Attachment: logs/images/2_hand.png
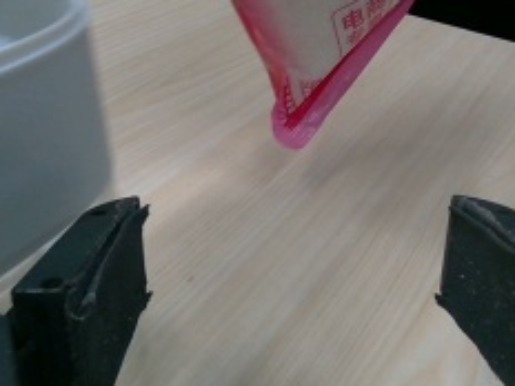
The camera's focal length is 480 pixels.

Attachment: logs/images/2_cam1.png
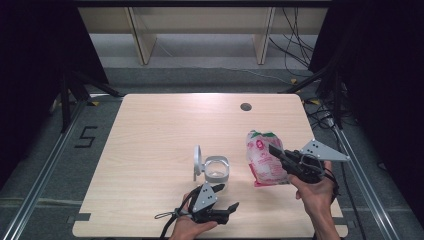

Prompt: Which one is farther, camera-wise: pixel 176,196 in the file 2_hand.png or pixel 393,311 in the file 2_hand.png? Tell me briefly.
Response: My answer is pixel 176,196 in the file 2_hand.png.

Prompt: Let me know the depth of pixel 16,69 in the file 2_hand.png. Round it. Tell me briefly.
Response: Maybe 0.07 meters.

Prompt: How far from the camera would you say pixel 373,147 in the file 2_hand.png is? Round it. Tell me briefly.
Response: I'd estimate 0.24 meters.

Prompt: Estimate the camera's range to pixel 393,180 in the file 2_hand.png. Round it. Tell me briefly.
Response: Somewhere near 0.22 meters.

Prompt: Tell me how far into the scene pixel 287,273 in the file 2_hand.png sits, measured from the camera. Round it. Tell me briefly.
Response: It's 0.18 meters away.

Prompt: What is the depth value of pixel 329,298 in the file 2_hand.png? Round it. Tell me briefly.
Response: 0.17 meters, roughly.

